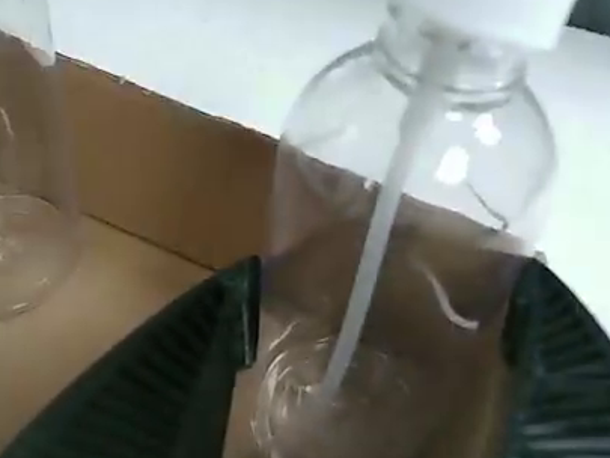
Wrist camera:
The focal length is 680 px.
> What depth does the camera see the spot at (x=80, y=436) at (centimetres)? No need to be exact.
9 centimetres
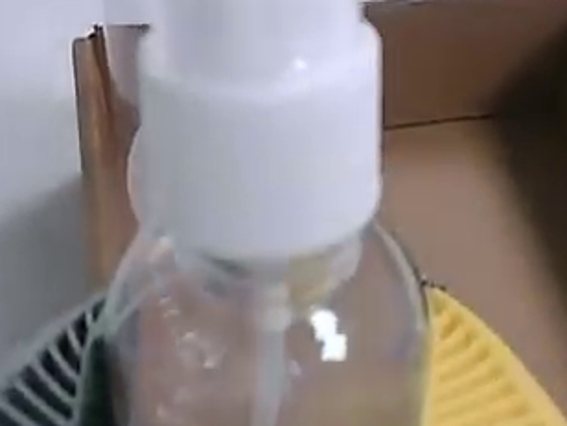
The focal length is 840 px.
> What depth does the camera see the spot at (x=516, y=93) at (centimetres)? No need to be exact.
27 centimetres
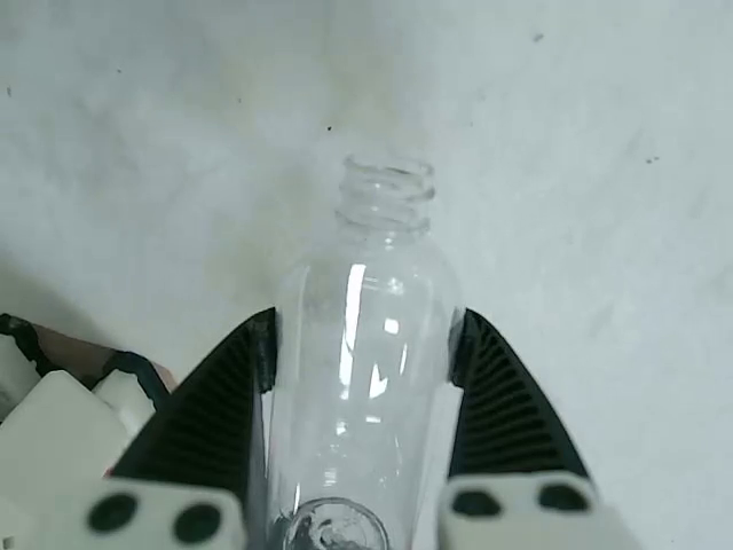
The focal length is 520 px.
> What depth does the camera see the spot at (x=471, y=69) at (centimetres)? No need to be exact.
14 centimetres
